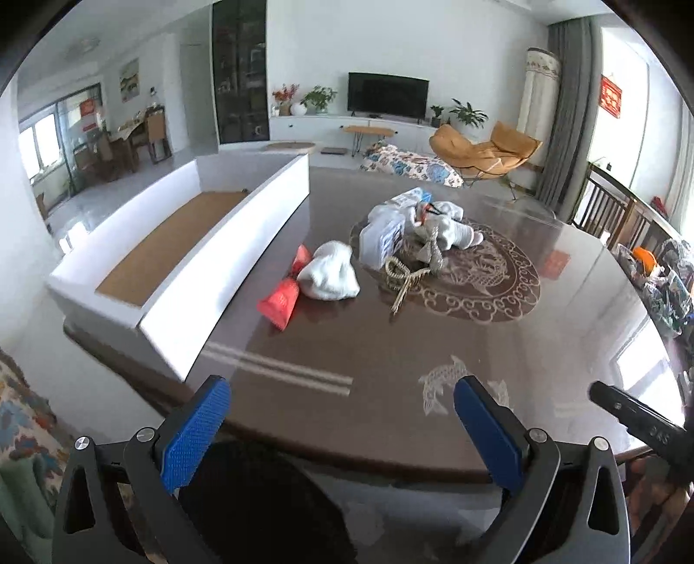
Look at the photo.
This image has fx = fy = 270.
Let me know the depth of the gold hair clip at (x=401, y=275). Answer in mm. A rough figure will do. Digits only.
373
Let me know the depth of the long white box at (x=182, y=242). Answer in mm. A rough figure will do. Digits only.
442
Let me know the depth of the red packet at (x=281, y=299). Answer in mm. A rough figure will do. Digits only.
312
Let me know the depth of pixel (x=145, y=487). Answer in mm. A rough figure will do. Digits only.
41
Let me know the depth of pixel (x=478, y=222). Answer in mm. A rough figure will do. Digits only.
533
Let me know the depth of pixel (x=149, y=326). Answer in mm. A rough figure will do. Digits only.
194
Measured from the camera, is pixel (x=325, y=465) farther than pixel (x=273, y=349)?
No
which one closer to camera, pixel (x=148, y=388) or pixel (x=126, y=184)?
pixel (x=148, y=388)
